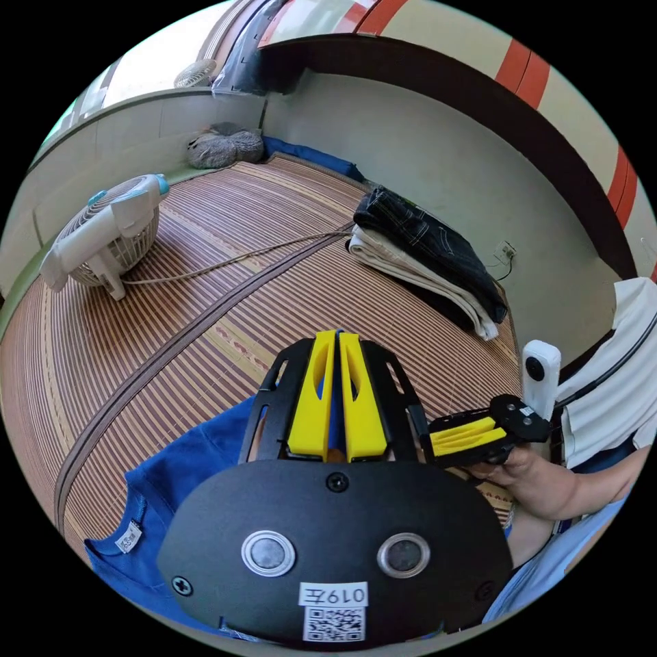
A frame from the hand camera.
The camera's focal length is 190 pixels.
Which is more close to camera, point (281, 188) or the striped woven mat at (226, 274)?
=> It looks like the striped woven mat at (226, 274) is nearer.
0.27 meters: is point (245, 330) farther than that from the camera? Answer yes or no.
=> Yes
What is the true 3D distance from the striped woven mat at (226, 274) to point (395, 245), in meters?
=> approx 0.508 meters
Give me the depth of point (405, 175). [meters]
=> Estimated at 1.200 meters.
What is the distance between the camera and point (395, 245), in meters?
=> Maybe 0.550 meters.
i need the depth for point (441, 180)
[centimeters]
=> Around 110.3 centimeters.
